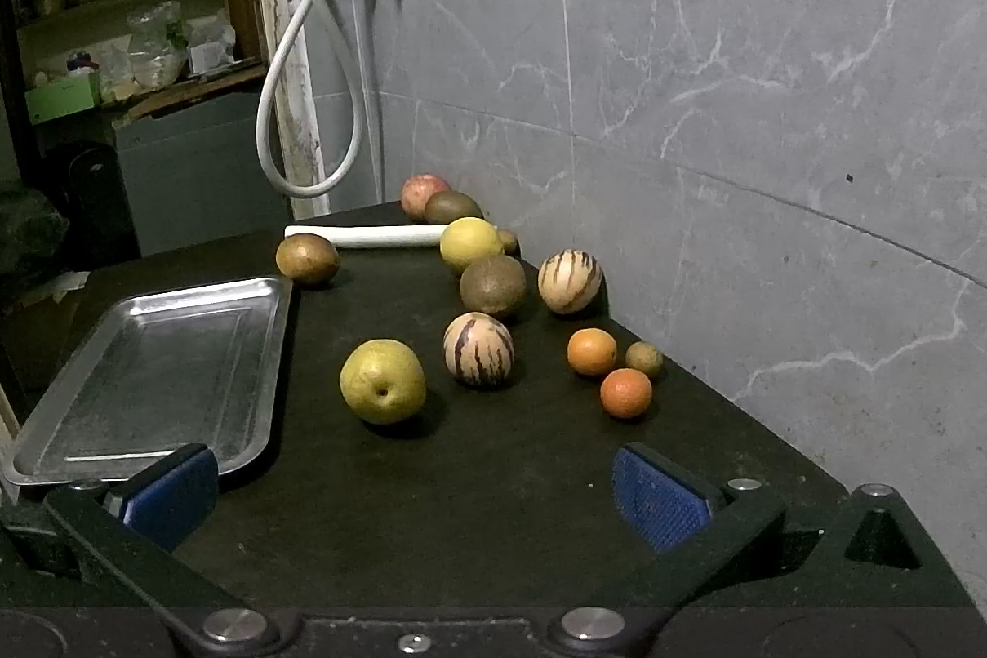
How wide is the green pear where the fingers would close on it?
About 5.3 cm
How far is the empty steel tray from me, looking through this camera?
About 48.5 cm
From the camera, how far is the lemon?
About 57.2 cm
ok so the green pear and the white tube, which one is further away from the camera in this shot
The white tube
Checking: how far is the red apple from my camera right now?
About 73.5 cm
